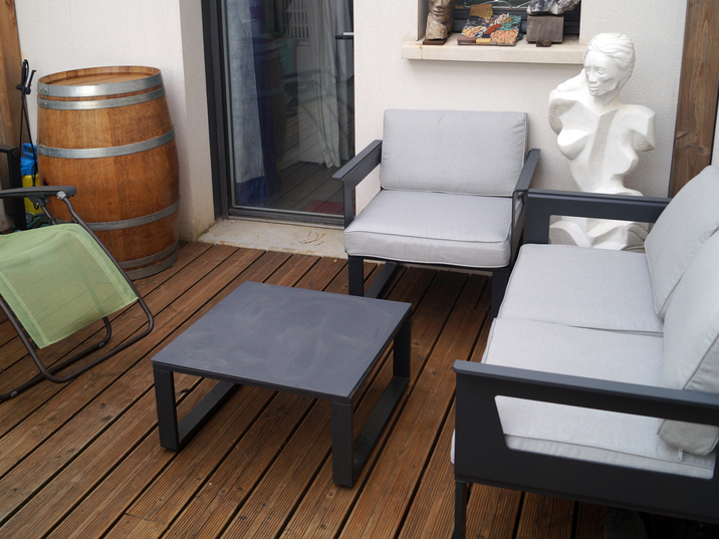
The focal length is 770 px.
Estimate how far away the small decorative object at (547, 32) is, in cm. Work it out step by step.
Opposite edges: (526, 30), (563, 30)
Physical size ≈ 15.5 cm
Apparent size = 563 - 526 = 37 px
Distance from the camera = focal length · physical size / apparent size = 770 · 15.5 / 37 = 322.6 cm
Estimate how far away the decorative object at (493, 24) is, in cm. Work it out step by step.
Opposite edges: (463, 28), (520, 30)
Physical size ≈ 25.2 cm
Apparent size = √((520 - 463)² + (30 - 28)²) = 57 px
Distance from the camera = focal length · physical size / apparent size = 770 · 25.2 / 57 = 340.4 cm
